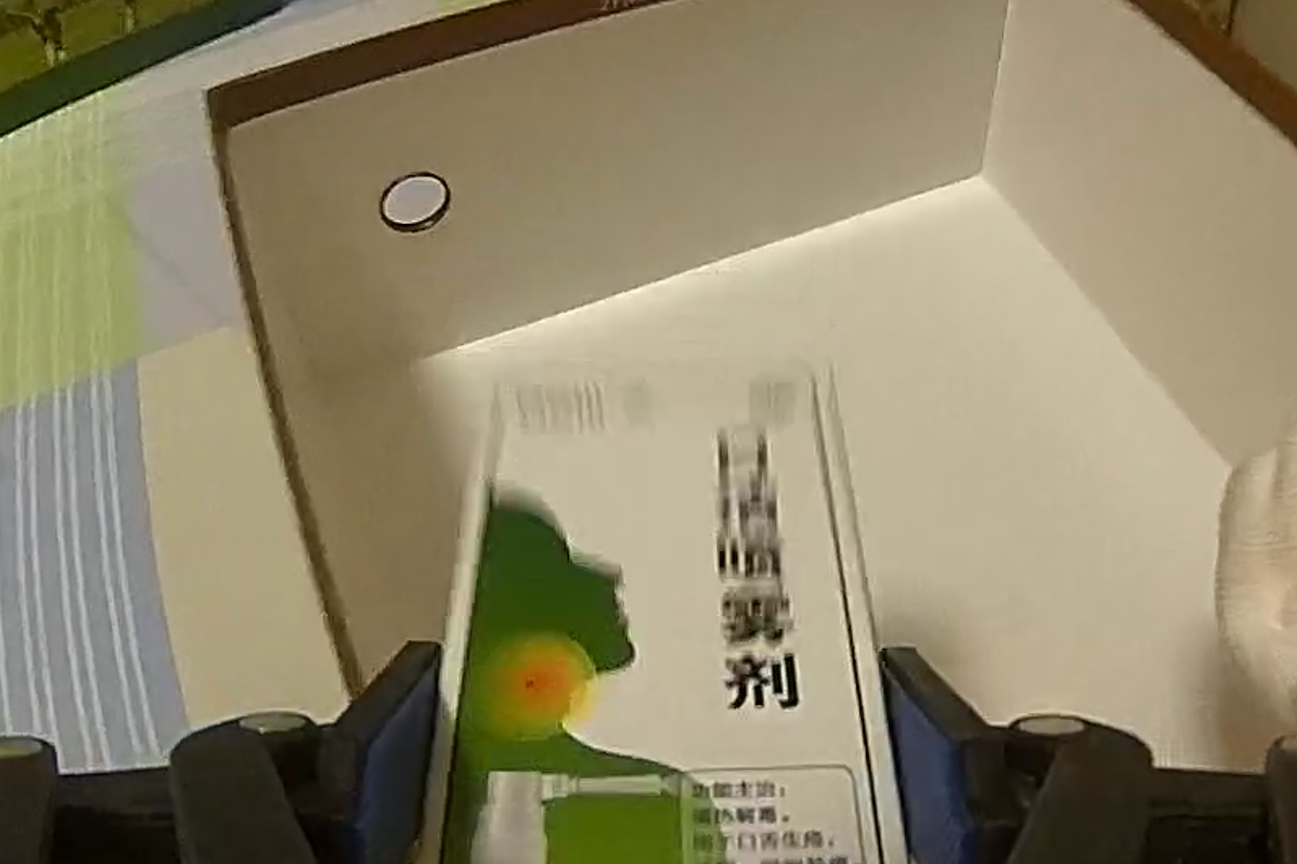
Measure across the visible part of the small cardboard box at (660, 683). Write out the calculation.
True span: about 4.8 cm
Endpoints: (445, 672), (878, 695)
Span in the image = sqrt((878 - 445)^2 + (695 - 672)^2) = 434 px
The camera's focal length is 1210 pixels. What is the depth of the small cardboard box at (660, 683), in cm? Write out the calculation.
Depth = focal length * true span / span in the image = 1210 * 4.8 / 434 = 13.4 cm
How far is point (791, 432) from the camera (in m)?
0.15
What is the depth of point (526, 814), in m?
0.12
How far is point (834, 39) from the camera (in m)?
0.34
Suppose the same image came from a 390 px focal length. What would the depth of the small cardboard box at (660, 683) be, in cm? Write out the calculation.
Depth = focal length * true span / span in the image = 390 * 4.8 / 434 = 4.3 cm
